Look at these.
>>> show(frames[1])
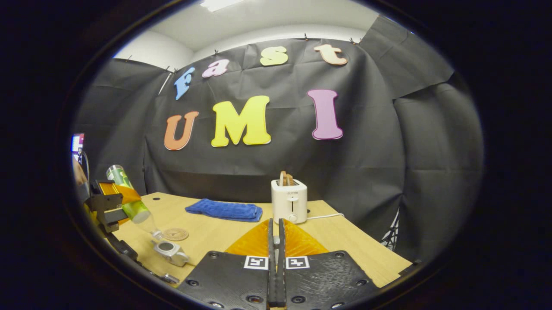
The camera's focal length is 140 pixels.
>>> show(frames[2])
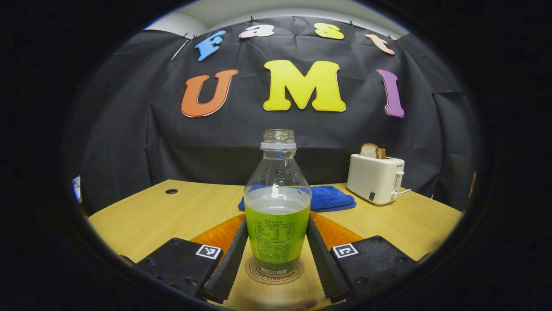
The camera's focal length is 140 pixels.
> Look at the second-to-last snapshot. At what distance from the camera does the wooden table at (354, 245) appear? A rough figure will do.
10 inches
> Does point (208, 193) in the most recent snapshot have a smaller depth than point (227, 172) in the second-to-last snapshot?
yep
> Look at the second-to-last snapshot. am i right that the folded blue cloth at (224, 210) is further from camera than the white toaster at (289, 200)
yep
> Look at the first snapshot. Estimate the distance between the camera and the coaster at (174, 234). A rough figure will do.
12 inches
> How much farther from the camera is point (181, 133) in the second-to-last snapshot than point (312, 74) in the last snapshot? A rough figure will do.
12 inches
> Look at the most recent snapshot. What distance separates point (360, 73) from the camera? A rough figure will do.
18 inches
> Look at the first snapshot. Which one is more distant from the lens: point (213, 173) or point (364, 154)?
point (213, 173)
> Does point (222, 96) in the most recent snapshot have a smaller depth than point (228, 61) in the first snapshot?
yep
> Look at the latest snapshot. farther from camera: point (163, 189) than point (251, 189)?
yep
